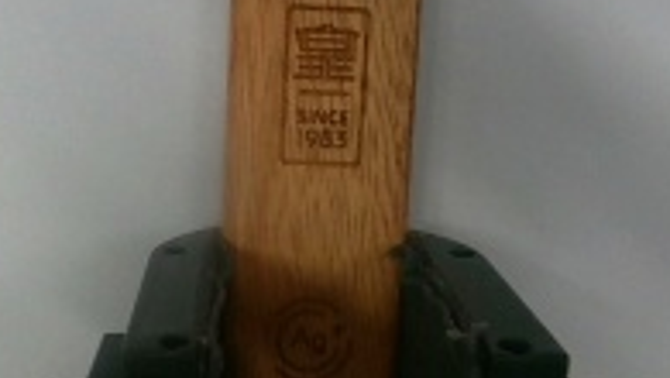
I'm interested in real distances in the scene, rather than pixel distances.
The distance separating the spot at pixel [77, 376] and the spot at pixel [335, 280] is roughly 0.04m.
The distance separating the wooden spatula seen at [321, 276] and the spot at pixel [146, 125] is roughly 0.04m.
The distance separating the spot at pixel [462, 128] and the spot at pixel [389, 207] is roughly 0.03m.
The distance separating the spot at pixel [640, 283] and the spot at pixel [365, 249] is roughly 0.05m.
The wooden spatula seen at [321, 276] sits 0.09m from the camera.
